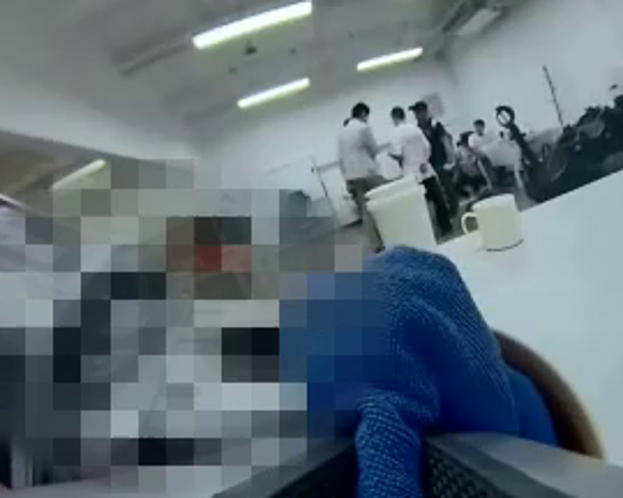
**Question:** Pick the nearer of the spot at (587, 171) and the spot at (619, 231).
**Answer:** The spot at (619, 231) sits closer.

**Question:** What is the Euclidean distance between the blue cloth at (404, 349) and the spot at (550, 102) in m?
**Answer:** approx 5.46 meters

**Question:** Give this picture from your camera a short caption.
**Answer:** A crumpled blue cloth at the gripper beside a white table, with people in the background.

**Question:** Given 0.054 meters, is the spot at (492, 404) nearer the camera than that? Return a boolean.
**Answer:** False

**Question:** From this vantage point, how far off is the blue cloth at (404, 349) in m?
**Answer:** 0.10 meters from the camera.

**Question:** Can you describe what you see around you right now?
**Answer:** A bunched-up blue cloth is right in front of my gripper, above a white table that also holds a white mug and a white container. Behind the table, several people are gathered in a white-walled room lit by long ceiling lights. The view is tilted, and a large area on the left is pixelated.

